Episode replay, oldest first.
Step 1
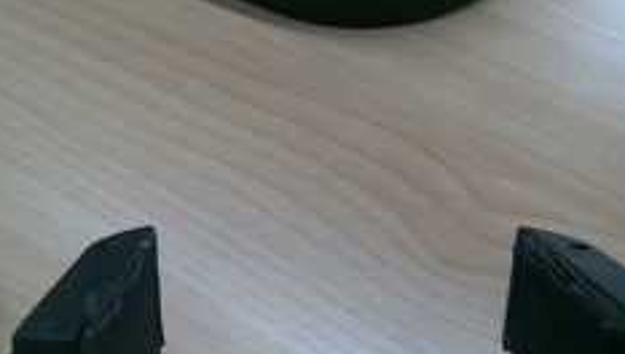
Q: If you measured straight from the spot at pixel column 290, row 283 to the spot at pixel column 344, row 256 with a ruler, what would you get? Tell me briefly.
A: About 0.019 meters.
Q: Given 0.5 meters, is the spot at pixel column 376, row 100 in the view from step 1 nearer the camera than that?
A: yes
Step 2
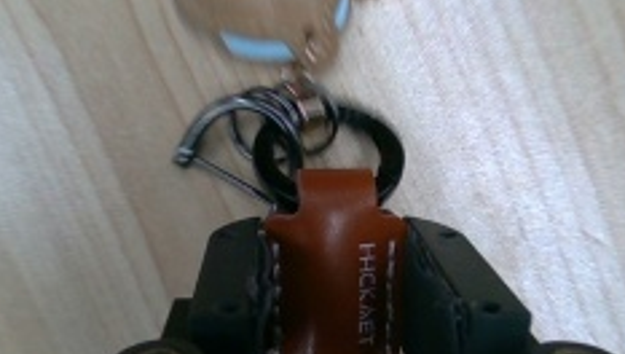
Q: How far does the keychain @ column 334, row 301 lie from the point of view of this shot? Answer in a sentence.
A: Its depth is about 0.085 meters.
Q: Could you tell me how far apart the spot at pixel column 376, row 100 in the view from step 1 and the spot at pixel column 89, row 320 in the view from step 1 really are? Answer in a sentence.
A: I get 0.162 meters.
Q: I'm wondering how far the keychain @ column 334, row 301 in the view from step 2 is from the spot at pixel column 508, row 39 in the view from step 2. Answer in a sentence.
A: I get 0.066 meters.
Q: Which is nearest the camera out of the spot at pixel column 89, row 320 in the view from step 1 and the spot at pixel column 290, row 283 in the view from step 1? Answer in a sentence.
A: The spot at pixel column 89, row 320 in the view from step 1 is in front.
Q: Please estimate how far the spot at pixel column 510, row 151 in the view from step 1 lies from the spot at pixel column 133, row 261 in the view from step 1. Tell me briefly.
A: About 0.153 meters, straight-line.
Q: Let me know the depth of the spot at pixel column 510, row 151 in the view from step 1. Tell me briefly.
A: 0.204 meters.
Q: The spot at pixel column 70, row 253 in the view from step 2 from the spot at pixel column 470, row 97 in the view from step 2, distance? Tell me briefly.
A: Roughly 0.088 meters.
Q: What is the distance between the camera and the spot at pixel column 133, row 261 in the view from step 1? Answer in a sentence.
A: The camera is 0.086 meters from the spot at pixel column 133, row 261 in the view from step 1.
